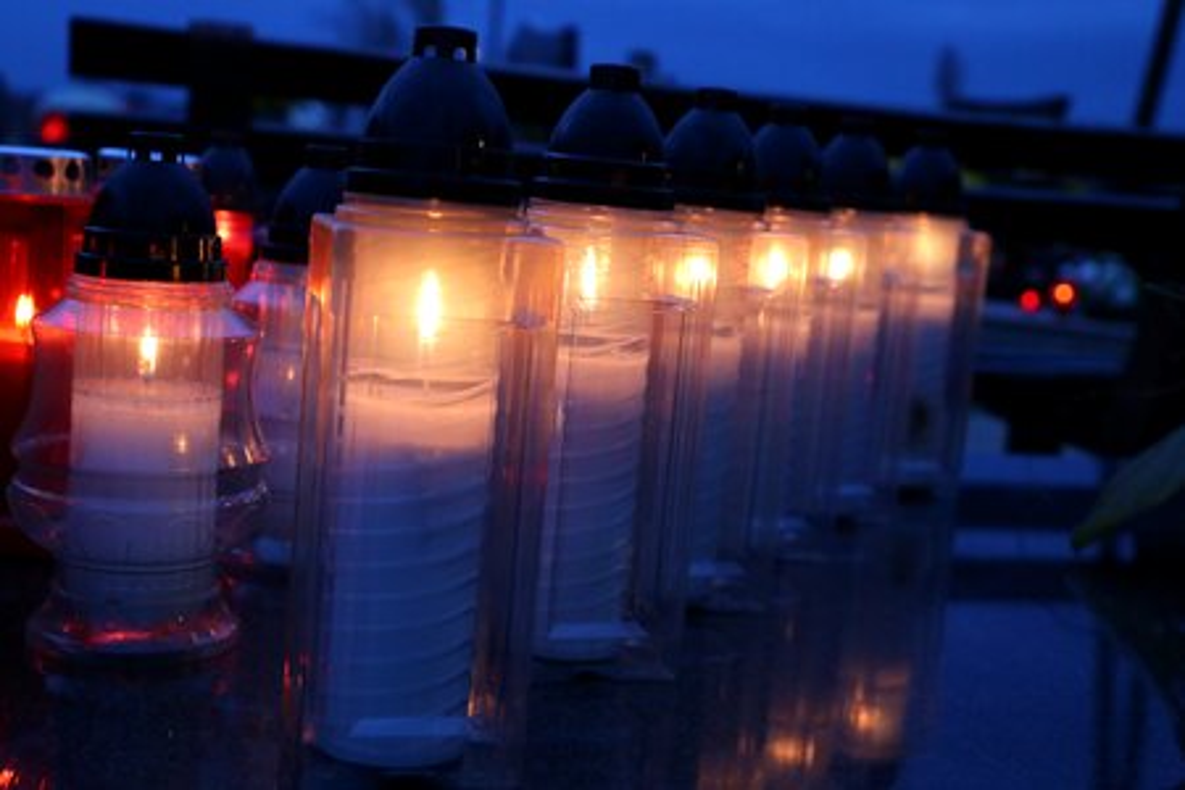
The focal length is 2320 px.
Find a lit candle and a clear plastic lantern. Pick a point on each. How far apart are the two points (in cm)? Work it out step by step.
Lit candle: at (406, 549), depth ≈ 92.3 cm
Clear plastic lantern: at (422, 430), depth ≈ 91.7 cm
Offset across the image ≈ 4.8 cm
Depth offset = 92.3 - 91.7 = 0.6 cm
Total distance = sqrt(offset across the image^2 + depth offset^2) = sqrt(4.8^2 + 0.6^2) = 4.8 cm
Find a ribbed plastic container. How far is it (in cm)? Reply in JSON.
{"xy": [617, 388], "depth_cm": 110.1}
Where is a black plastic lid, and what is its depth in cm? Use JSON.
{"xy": [438, 127], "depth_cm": 90.4}
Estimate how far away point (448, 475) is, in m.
0.926
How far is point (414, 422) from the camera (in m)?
0.916
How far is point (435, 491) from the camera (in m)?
0.924
